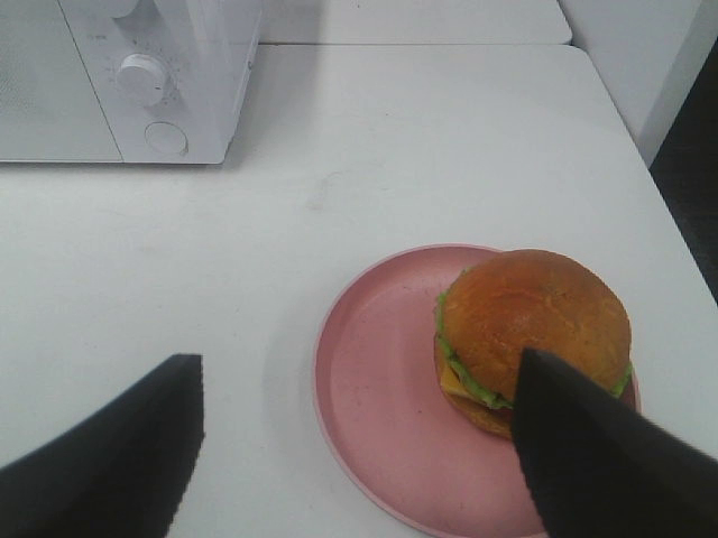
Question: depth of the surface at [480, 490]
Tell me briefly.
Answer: The estimated depth of the surface at [480, 490] from the camera is 33.4 centimeters.

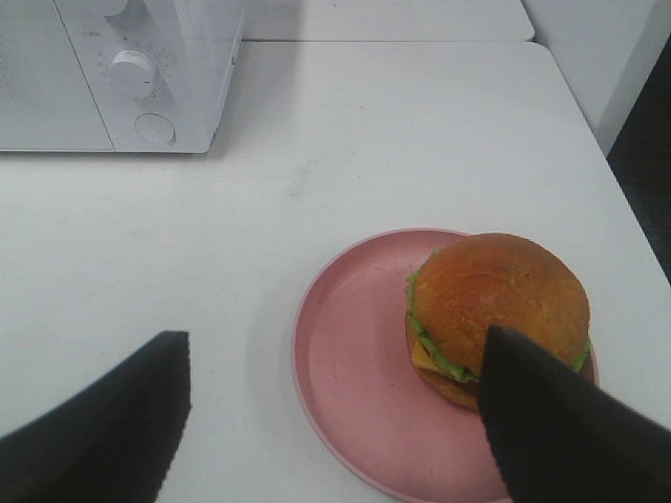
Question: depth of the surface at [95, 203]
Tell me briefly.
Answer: The estimated depth of the surface at [95, 203] from the camera is 49.6 centimeters.

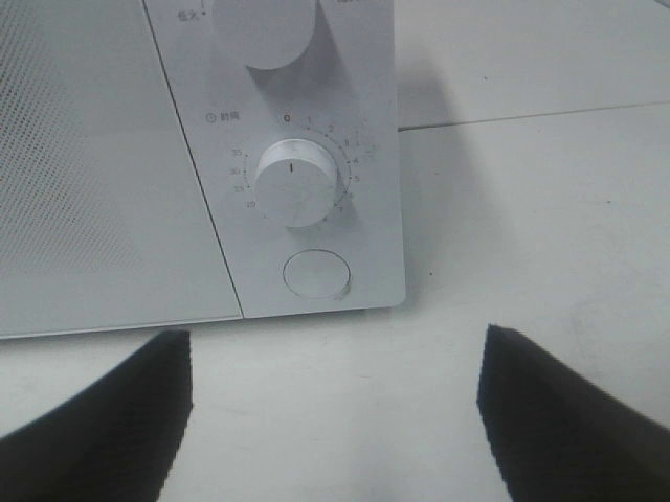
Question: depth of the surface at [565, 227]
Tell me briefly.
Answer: The estimated depth of the surface at [565, 227] from the camera is 35.8 centimeters.

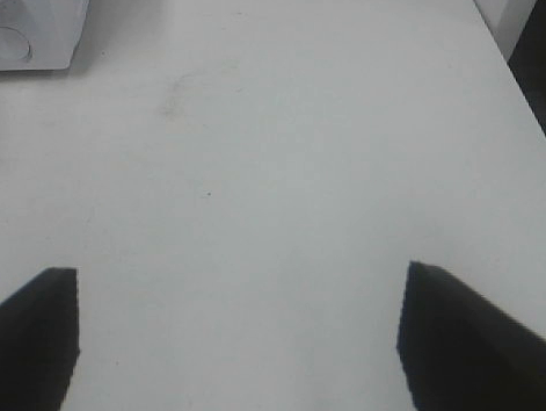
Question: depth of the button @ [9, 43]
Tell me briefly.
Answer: The estimated depth of the button @ [9, 43] from the camera is 46.7 centimeters.

